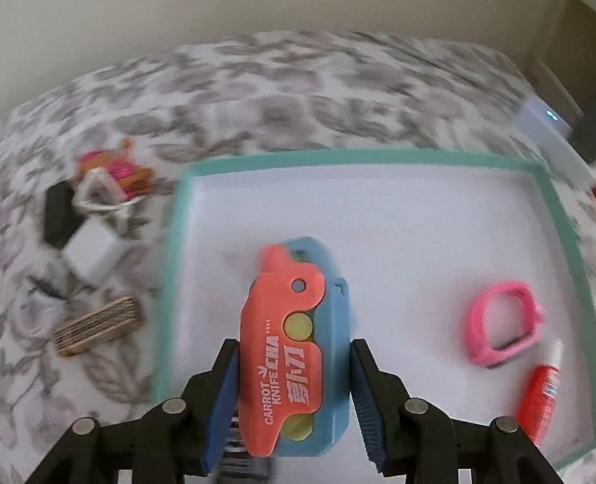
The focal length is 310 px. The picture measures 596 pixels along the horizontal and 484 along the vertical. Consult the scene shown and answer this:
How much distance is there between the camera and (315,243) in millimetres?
186

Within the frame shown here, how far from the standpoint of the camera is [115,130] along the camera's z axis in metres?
0.27

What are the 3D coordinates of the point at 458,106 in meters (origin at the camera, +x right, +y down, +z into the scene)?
(0.165, -0.142, 0.272)

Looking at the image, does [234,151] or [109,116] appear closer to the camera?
[234,151]

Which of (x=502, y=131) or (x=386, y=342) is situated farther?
(x=502, y=131)

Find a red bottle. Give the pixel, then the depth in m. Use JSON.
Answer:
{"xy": [540, 382], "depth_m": 0.137}

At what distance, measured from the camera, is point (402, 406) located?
73mm

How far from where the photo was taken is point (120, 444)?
0.06 meters

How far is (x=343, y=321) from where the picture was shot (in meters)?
0.11

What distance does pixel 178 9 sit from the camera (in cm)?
34.0

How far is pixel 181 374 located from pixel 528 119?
38.8cm

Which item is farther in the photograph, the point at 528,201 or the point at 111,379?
the point at 528,201

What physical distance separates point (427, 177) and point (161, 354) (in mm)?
221

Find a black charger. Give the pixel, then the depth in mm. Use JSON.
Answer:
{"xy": [57, 217], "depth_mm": 195}

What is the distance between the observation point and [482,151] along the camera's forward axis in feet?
0.80

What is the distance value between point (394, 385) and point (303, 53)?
36.1cm

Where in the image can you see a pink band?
(505, 321)

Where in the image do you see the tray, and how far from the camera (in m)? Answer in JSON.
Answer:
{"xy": [179, 263], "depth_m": 0.191}

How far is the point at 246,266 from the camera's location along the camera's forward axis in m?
0.20

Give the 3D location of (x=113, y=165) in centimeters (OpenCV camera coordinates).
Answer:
(-15.6, -6.8, 22.9)

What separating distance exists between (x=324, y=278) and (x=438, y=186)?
16.1 cm
